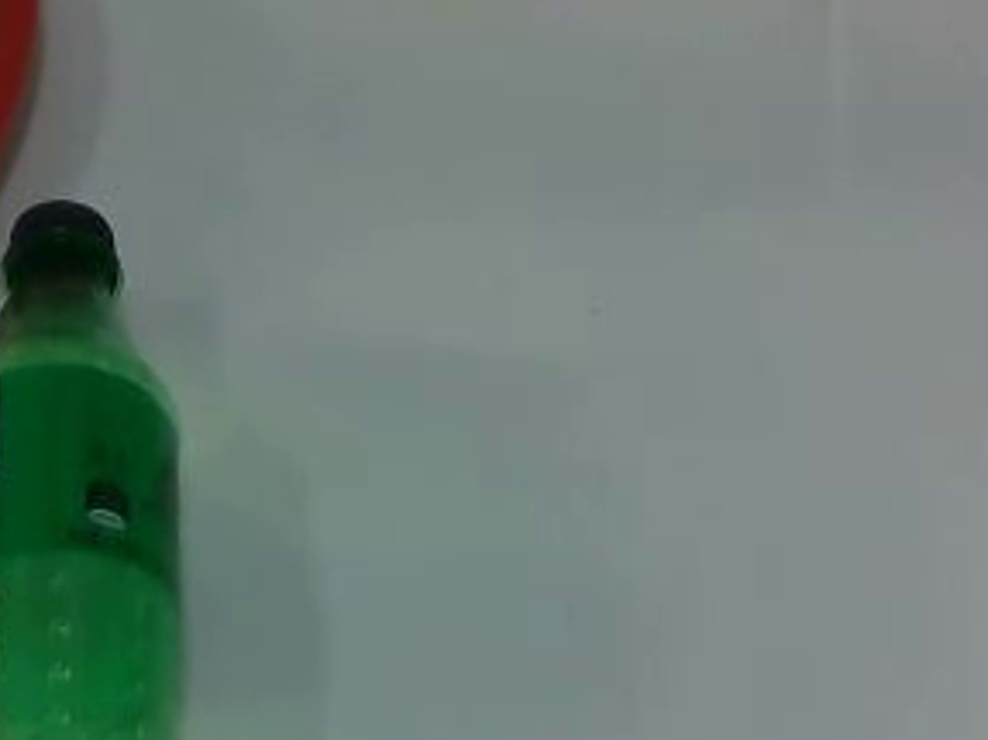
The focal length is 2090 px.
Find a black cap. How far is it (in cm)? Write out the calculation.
Position in the image: (60, 239)
Opposite edges: (8, 244), (115, 244)
Size in the image = 115 - 8 = 107 px
Actual size: about 2.8 cm
Depth = focal length * actual size / size in the image = 2090 * 2.8 / 107 = 54.7 cm
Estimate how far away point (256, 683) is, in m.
0.51
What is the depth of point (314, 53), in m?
0.67
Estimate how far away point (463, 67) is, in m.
0.67
